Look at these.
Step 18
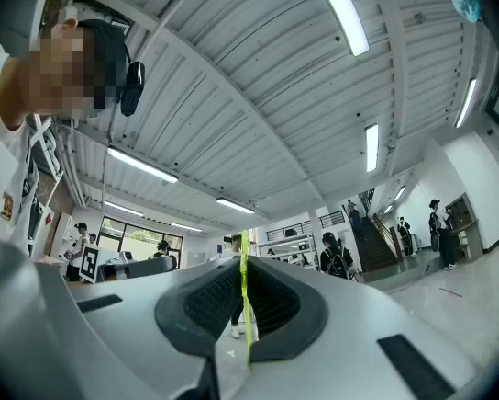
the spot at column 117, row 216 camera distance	14 ft
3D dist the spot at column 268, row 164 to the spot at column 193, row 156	5 ft
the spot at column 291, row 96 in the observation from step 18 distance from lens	5 ft
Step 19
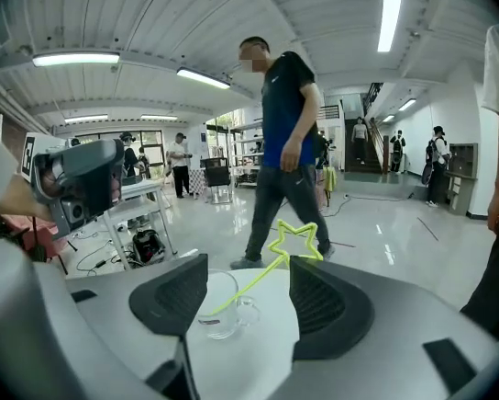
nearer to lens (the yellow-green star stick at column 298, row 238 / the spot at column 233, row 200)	the yellow-green star stick at column 298, row 238
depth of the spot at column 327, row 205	8 ft
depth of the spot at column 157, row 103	10 ft
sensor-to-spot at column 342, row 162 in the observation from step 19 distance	16 ft
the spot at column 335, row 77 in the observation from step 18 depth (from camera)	4 ft
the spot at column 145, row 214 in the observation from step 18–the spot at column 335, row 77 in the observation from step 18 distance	21 ft
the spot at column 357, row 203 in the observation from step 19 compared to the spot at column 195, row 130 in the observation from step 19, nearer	the spot at column 357, row 203 in the observation from step 19
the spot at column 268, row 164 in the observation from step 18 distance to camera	9 ft
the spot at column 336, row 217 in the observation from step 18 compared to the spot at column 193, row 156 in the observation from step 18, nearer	the spot at column 193, row 156 in the observation from step 18
